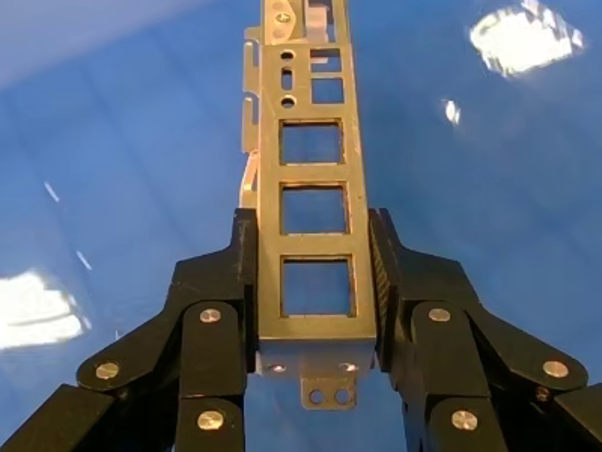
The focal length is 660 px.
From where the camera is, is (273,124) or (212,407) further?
(273,124)

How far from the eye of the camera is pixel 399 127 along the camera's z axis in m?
0.284

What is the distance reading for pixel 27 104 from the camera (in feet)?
1.002

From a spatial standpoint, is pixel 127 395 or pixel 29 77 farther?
pixel 29 77

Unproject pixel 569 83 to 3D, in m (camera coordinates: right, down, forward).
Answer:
(0.116, -0.062, 0.289)

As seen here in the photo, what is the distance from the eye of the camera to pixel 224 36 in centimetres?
32.0

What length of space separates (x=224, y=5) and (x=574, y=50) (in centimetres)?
16.9

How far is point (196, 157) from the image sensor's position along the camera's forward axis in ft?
0.913

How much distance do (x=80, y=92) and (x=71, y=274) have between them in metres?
0.101

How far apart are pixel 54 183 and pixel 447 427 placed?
22.8 centimetres

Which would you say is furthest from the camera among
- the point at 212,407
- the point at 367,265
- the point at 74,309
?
the point at 74,309

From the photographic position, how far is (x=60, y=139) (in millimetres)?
291

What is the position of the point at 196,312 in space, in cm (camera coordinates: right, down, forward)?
(-2.0, 1.6, 12.2)

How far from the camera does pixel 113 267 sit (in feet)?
0.822

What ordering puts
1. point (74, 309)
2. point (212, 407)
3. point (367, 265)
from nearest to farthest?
point (212, 407), point (367, 265), point (74, 309)

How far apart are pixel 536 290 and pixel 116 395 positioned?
17.3cm

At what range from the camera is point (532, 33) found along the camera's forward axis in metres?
0.309

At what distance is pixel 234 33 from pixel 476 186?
0.467ft

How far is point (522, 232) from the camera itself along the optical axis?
0.249 m

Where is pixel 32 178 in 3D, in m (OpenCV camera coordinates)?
(-0.117, -0.021, 0.280)

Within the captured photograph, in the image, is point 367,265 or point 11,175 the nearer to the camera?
point 367,265

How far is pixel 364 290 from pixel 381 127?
0.487 ft

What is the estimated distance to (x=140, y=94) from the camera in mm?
302
